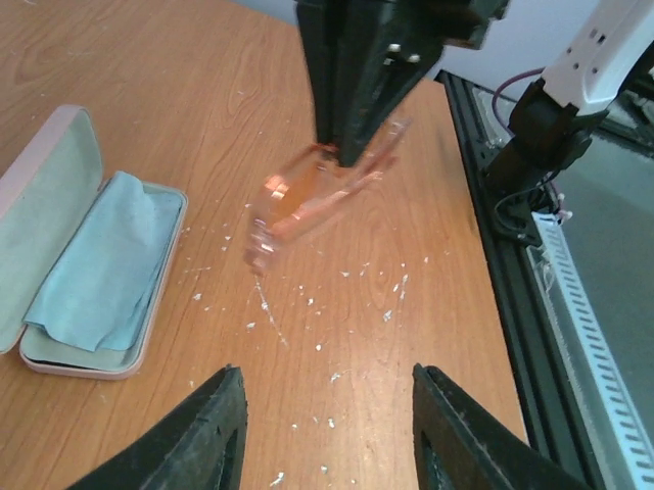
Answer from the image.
How far past the fingertips, in the pointing direction, is the soft light-blue cloth seen at 92,301 (cm)? A rough figure will do. Say it as you would aloud. sixteen centimetres
whats the distance to the case seen at 51,186 from the gripper fingers
[cm] A rough figure will do. Say it as you would aloud. twenty-five centimetres
Which way is the soft light-blue cloth seen at 92,301 from the fingertips, left or right, and how far (cm)? A rough figure will do. Say it as you would aloud. sixteen centimetres left
